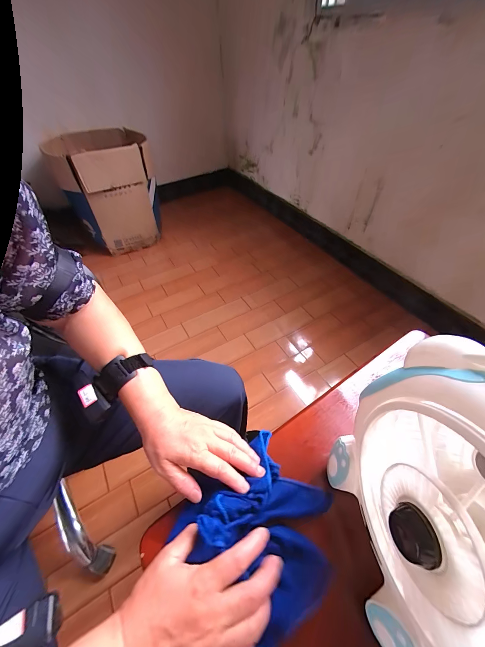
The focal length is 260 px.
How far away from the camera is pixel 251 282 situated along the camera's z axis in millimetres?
1322

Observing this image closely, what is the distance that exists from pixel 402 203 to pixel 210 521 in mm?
1316

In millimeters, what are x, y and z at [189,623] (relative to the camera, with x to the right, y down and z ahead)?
(-46, 259, 224)

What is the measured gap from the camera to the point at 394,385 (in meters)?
0.237

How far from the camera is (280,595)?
270mm

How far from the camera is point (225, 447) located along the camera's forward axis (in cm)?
33.0

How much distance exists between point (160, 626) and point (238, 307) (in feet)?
3.488

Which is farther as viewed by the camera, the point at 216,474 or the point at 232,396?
the point at 232,396

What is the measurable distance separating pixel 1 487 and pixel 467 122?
4.699 ft

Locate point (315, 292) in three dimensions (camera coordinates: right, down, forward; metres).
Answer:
(0.361, -0.150, 1.279)

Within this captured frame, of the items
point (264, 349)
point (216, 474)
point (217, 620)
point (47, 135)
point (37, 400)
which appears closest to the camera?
point (217, 620)

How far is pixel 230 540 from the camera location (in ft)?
0.904

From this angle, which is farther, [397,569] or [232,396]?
[232,396]

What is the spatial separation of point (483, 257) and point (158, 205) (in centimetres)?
155.4

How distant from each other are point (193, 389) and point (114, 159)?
121.1 centimetres

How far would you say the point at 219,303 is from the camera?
125.8 centimetres

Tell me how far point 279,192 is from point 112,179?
97.7cm

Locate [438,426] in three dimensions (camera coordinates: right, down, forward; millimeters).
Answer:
(224, 118, 296)

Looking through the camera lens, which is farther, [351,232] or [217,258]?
[217,258]

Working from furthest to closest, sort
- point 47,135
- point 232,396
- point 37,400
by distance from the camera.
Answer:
point 47,135
point 232,396
point 37,400

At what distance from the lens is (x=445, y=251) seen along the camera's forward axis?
107.2 centimetres

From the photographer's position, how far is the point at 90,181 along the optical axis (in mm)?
1200

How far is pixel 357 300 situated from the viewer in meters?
1.228
